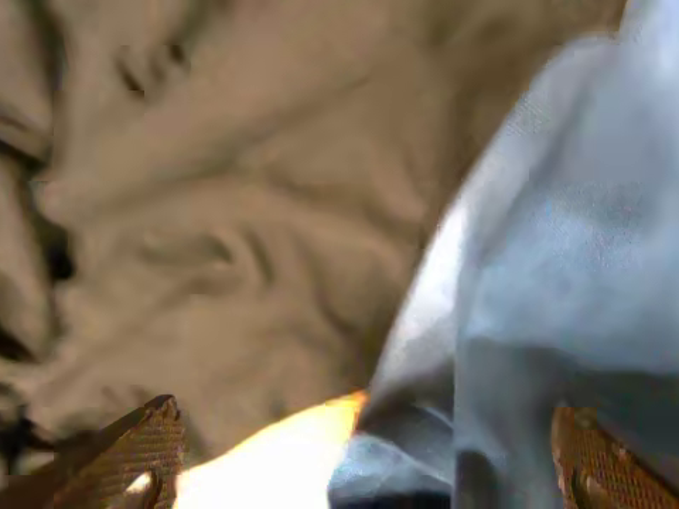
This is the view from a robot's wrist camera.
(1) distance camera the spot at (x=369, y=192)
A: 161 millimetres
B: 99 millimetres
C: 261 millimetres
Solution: A
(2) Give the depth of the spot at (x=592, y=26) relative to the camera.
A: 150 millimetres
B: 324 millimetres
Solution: A
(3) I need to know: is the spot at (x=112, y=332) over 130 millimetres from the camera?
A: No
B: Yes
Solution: B
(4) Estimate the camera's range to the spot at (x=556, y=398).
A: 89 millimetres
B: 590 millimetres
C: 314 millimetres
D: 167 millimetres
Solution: D
